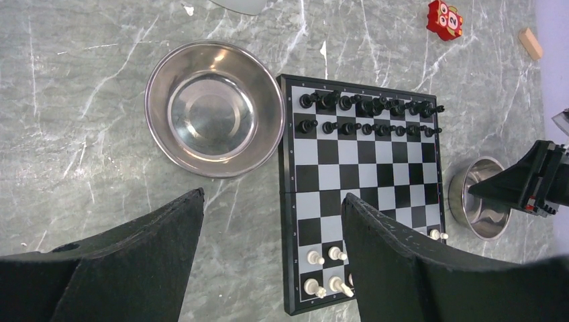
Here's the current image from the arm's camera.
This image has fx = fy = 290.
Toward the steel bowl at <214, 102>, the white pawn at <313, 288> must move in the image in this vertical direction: up.
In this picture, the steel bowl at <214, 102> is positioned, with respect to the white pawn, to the left.
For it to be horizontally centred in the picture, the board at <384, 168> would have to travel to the left.
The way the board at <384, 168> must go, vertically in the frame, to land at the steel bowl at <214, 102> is up.
